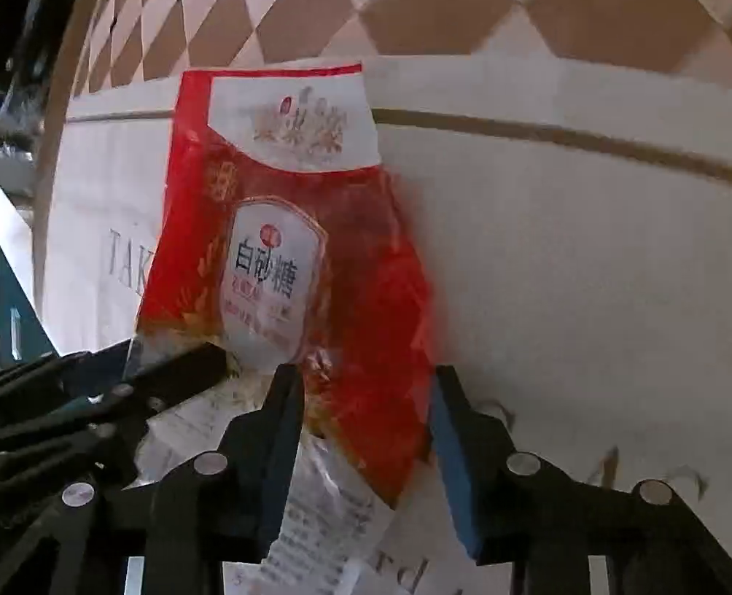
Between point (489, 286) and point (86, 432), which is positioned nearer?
point (489, 286)

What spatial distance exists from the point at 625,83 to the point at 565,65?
13 millimetres

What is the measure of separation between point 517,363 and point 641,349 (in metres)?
0.024

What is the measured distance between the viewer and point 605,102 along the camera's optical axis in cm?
6.9

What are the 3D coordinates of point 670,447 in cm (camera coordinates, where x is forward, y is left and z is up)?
(6.4, -5.5, -2.9)

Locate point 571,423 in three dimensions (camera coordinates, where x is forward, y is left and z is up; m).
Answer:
(0.075, -0.039, -0.024)

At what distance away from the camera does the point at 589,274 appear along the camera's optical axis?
0.238 ft

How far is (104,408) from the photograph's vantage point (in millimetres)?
148

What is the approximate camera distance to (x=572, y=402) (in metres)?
0.075

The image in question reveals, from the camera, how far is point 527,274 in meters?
0.079

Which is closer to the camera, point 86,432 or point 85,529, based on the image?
point 85,529

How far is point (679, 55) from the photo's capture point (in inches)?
2.34

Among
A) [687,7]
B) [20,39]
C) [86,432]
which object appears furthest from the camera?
[20,39]

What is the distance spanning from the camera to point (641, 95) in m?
0.065

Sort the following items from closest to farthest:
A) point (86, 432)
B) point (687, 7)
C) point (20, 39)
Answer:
point (687, 7), point (86, 432), point (20, 39)

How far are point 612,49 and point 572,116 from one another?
0.018m

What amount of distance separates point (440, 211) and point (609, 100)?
41 mm

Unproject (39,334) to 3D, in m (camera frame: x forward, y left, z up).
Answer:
(0.945, 0.860, -0.119)

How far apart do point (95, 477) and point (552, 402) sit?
14.7 centimetres

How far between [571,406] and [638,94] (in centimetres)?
6.0

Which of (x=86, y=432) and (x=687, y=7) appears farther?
(x=86, y=432)

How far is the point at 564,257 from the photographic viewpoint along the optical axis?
7.5 centimetres

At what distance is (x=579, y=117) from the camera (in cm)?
7.3
